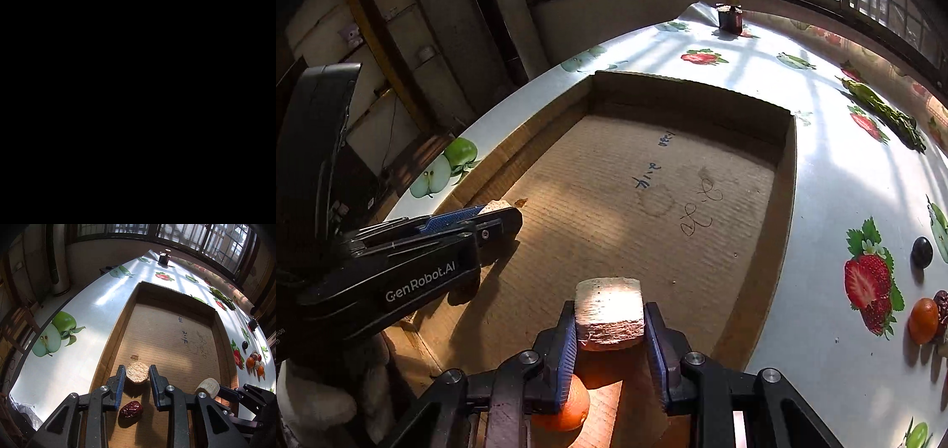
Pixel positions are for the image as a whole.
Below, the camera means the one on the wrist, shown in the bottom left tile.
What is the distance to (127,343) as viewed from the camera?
15.5cm

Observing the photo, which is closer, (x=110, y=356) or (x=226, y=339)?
(x=110, y=356)

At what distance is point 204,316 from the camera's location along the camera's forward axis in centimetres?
22.6

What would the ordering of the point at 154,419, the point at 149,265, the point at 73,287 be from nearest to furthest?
the point at 154,419 → the point at 149,265 → the point at 73,287

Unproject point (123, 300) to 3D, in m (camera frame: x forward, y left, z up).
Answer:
(0.213, 0.030, 0.083)

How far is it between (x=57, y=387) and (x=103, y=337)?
0.103 m

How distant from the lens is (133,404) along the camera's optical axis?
9.8 cm

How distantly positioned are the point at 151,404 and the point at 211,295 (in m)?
0.486

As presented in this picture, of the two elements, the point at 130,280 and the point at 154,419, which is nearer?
the point at 154,419

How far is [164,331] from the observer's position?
178 millimetres

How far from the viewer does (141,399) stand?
0.373ft

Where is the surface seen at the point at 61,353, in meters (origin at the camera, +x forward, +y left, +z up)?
(0.127, 0.111, -0.019)

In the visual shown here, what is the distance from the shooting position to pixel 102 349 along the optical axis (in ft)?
0.479

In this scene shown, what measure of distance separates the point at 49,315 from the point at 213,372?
1.707 metres

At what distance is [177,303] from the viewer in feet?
0.728

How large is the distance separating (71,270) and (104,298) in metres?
1.828

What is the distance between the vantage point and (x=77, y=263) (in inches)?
45.05
